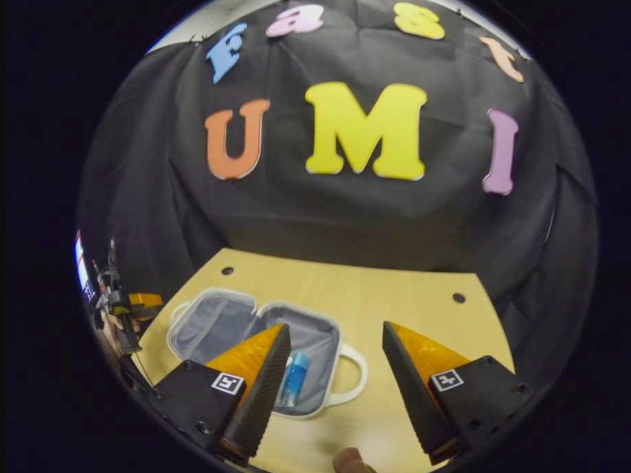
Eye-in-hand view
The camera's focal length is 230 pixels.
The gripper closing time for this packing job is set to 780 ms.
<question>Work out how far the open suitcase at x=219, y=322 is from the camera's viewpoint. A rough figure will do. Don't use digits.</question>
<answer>twenty inches</answer>
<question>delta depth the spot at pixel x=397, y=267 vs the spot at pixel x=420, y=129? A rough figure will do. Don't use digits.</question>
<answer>ten inches</answer>
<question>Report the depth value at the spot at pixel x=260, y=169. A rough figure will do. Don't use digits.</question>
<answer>twenty-seven inches</answer>
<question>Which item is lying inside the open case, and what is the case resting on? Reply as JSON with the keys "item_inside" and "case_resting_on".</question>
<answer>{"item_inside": "blue bottle-like object", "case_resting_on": "table"}</answer>
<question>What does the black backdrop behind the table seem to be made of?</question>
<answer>It seems to be made of fabric, as it hangs in folds and creases.</answer>
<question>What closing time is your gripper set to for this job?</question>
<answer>My gripper closing time is set to 780 ms.</answer>
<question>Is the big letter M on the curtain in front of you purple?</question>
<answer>No, the big letter M is yellow.</answer>
